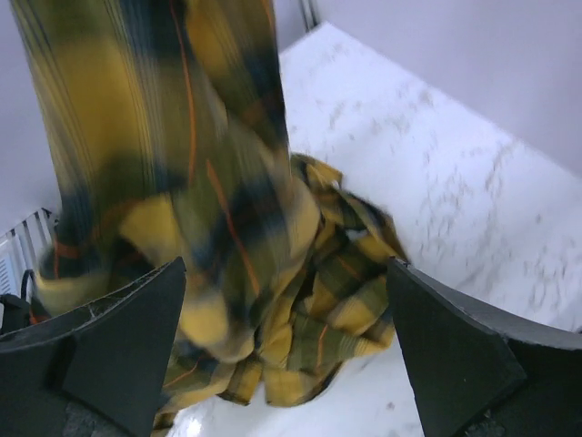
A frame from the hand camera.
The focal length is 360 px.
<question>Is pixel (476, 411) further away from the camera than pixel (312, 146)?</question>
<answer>Nope.</answer>
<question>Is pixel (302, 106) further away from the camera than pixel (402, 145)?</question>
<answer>Yep.</answer>
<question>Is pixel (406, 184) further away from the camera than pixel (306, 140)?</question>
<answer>Nope.</answer>
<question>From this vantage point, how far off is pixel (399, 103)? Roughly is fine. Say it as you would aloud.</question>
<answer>Six hundred twenty-eight millimetres.</answer>
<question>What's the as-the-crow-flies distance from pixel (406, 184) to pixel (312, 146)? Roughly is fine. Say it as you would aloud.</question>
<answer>One hundred eighty millimetres.</answer>
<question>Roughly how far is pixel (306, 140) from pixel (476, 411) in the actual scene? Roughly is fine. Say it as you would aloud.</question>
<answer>Five hundred ninety-six millimetres.</answer>
